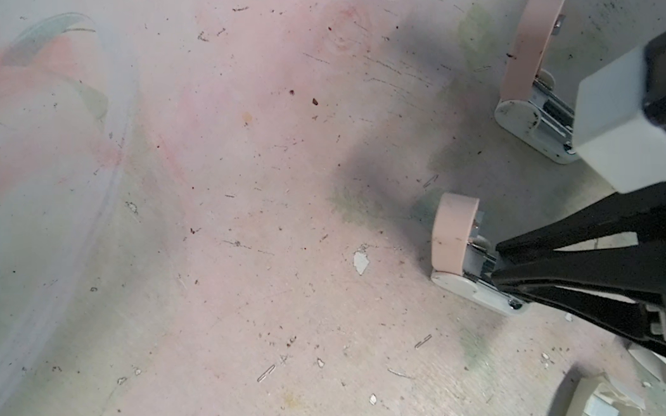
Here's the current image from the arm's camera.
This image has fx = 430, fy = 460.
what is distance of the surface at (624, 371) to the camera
The camera is 0.297 m from the surface at (624, 371).
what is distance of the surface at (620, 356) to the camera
The camera is 0.298 m from the surface at (620, 356).
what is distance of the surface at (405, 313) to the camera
The camera is 0.261 m from the surface at (405, 313).
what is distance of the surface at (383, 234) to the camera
The camera is 0.268 m from the surface at (383, 234).
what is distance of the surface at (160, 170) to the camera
The camera is 0.235 m from the surface at (160, 170).
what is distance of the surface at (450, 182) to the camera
The camera is 0.290 m from the surface at (450, 182).
